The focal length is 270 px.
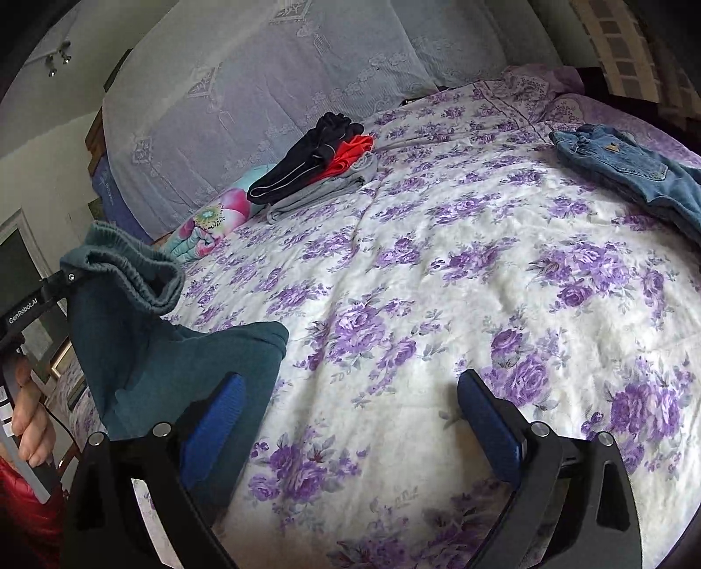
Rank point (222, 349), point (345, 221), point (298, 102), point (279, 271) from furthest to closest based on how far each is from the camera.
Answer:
point (298, 102) → point (345, 221) → point (279, 271) → point (222, 349)

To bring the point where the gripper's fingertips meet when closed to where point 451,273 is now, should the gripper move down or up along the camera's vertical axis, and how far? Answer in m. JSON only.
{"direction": "up", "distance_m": 0.054}

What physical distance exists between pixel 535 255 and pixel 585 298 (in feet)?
0.169

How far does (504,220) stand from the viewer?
0.193 metres

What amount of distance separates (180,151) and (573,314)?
4.157 feet

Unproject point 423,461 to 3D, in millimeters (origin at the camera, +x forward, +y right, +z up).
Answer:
(89, 28, -64)

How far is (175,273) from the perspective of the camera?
6.30 inches

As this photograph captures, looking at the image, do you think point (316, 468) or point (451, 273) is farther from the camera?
point (451, 273)

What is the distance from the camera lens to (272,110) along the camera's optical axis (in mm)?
725

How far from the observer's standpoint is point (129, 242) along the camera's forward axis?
165 mm

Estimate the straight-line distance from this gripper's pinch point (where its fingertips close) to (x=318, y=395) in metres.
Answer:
0.030

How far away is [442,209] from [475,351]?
0.190 m

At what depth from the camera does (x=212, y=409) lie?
79mm

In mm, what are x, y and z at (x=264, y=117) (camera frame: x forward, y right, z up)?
(747, -302, 626)

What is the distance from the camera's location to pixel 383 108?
628mm

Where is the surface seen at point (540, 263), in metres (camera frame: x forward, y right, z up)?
(0.136, 0.116, 0.022)

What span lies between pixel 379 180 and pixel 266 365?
435mm

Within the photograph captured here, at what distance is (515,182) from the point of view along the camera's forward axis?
0.800ft

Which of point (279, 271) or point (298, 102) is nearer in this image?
point (279, 271)

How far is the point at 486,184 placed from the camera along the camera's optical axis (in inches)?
10.52

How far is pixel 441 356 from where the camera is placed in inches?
5.00

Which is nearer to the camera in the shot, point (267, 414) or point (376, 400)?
point (376, 400)

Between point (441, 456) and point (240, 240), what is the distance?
59.7 cm

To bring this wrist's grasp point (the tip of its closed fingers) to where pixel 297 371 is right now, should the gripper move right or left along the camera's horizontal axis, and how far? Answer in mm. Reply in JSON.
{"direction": "left", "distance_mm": 37}

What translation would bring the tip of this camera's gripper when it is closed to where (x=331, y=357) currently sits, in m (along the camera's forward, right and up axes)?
(0.032, -0.014, 0.001)

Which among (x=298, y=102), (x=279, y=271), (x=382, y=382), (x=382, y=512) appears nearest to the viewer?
(x=382, y=512)

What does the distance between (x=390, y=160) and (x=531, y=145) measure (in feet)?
1.024
